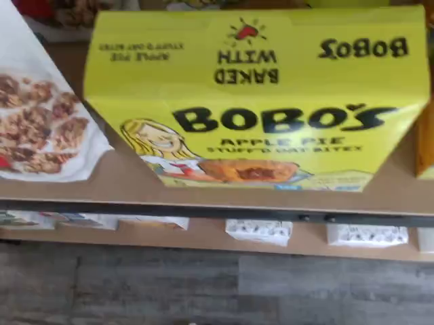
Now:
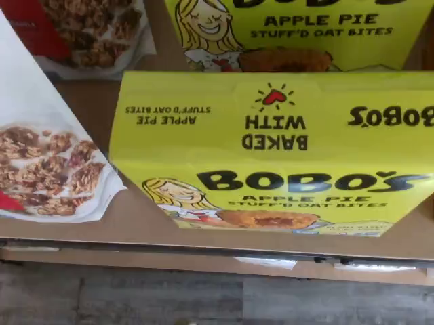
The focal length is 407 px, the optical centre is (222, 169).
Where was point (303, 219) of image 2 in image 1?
[283, 170]
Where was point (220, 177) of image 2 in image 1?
[195, 115]
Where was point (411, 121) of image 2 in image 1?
[380, 52]
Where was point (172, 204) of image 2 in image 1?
[154, 154]
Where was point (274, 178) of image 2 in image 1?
[248, 115]
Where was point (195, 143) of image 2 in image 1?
[168, 79]
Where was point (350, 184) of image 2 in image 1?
[322, 121]
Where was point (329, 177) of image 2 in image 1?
[301, 113]
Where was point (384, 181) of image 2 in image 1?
[355, 116]
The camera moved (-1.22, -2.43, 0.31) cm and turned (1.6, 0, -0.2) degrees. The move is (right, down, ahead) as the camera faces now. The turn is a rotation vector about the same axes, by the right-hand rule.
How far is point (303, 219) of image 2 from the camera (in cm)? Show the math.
In image 1: (283, 170)
Lens distortion: small
Without the rotation = (283, 170) rotated by (-1.6, 0, 0.2) degrees = (283, 182)
Parallax in y = 182 - 219 = -37 px
Pixels from centre = 182 - 169 = 13 px
Depth = (focal length * move down - pixels from centre * move ahead) / parallax = (407 * (-2.43) - 13 * 0.31) / (-37) = (-989.01 - 4.03) / (-37) = -993.04 / (-37) = 26.8 cm
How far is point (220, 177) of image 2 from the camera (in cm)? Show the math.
In image 1: (195, 115)
Lens distortion: small
Without the rotation = (195, 115) rotated by (-1.6, 0, 0.2) degrees = (195, 126)
Parallax in y = 126 - 177 = -51 px
Pixels from centre = 126 - 169 = -43 px
Depth = (focal length * move down - pixels from centre * move ahead) / parallax = (407 * (-2.43) - (-43) * 0.31) / (-51) = (-989.01 - (-13.33)) / (-51) = -975.68 / (-51) = 19.1 cm
